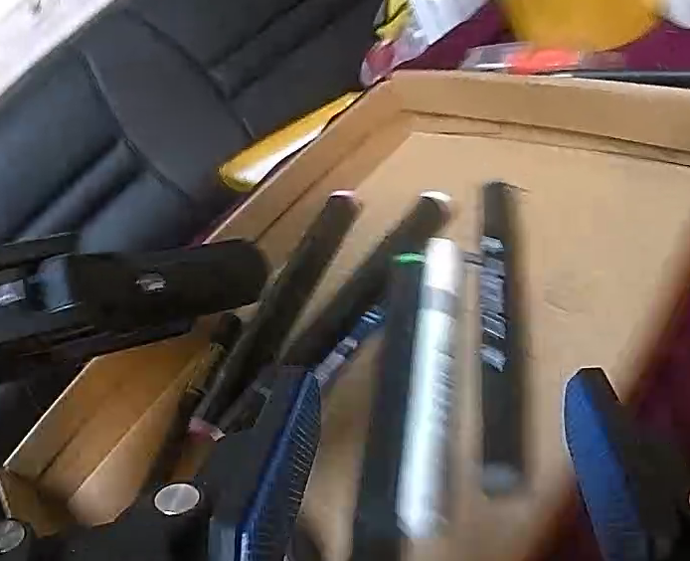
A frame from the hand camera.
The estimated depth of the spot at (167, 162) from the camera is 42.4 in.
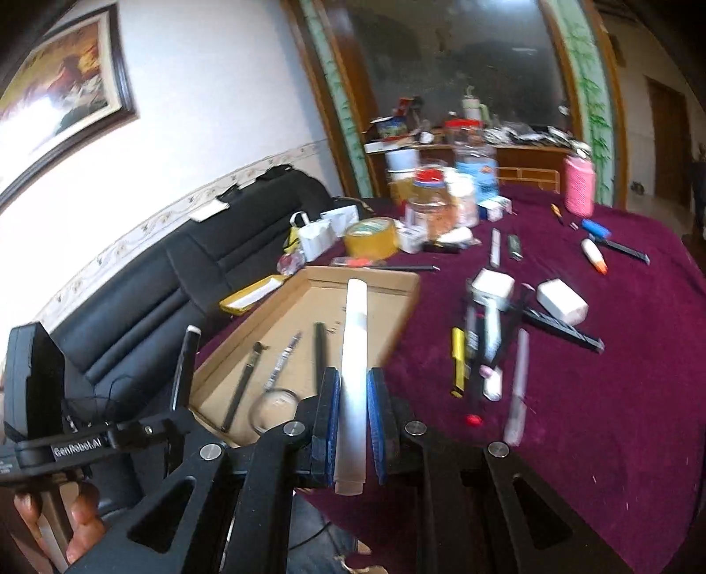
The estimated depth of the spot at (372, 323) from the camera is 14.2 in.
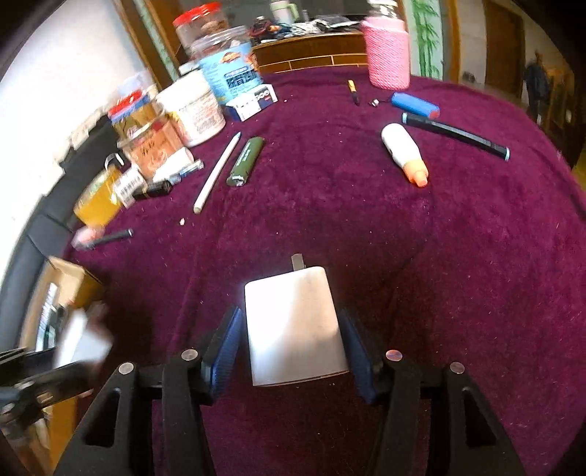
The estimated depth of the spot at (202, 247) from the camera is 7.1 in.
